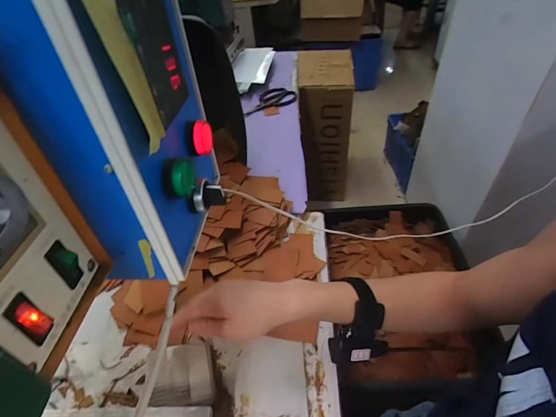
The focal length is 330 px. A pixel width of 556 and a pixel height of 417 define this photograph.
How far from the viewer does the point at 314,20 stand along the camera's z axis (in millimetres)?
2338

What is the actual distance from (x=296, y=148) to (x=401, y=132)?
116.0 centimetres

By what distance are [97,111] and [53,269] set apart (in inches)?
3.91

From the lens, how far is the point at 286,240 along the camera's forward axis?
583 mm

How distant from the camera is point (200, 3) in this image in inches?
33.53

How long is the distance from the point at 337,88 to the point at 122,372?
3.987 feet

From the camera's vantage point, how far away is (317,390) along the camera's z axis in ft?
1.338

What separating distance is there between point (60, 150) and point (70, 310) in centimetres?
9.8

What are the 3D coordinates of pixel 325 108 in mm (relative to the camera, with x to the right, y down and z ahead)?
(201, -420, 1389)

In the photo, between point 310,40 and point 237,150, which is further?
point 310,40

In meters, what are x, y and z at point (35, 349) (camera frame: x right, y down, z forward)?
(-0.129, 0.075, 0.176)

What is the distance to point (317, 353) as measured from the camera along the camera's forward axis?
1.445 feet

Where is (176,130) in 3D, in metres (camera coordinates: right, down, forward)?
(-0.080, -0.061, 0.260)

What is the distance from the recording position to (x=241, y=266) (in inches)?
20.98

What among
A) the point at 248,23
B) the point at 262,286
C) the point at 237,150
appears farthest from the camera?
the point at 248,23

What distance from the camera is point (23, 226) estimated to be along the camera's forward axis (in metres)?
0.169

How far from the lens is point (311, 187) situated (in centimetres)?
170.4

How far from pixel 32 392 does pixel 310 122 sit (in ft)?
4.609

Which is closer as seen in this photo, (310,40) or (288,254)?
(288,254)

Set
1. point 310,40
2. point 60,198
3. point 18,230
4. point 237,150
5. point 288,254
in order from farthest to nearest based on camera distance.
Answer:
point 310,40, point 237,150, point 288,254, point 60,198, point 18,230

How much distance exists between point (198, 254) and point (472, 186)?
1.611 m

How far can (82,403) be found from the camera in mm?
419

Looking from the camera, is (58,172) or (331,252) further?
(331,252)
